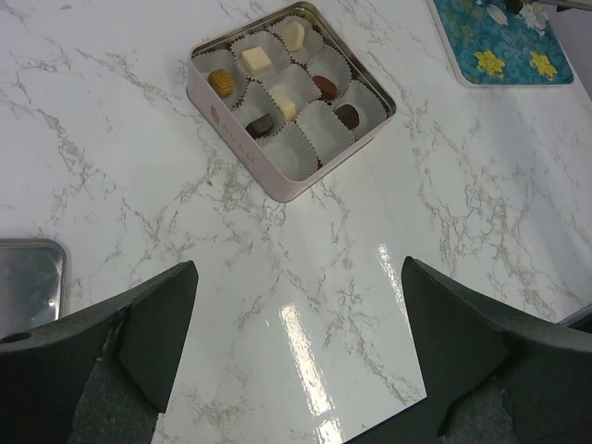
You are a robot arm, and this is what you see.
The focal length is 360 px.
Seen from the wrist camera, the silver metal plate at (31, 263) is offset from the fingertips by 9.2 in to the left.
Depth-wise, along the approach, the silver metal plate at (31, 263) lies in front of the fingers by 3.7 in.
